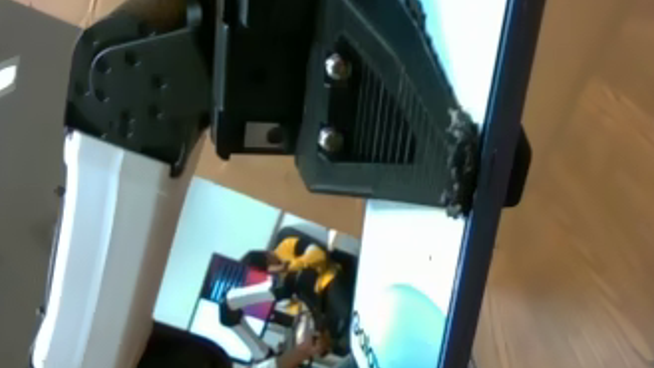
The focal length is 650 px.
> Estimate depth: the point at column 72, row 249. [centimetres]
34
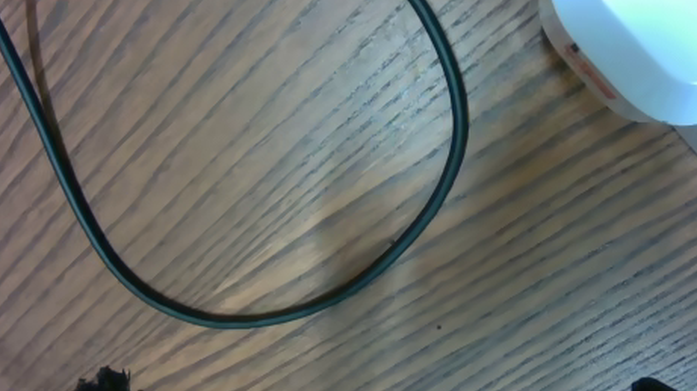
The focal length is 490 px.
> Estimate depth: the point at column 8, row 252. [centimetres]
22
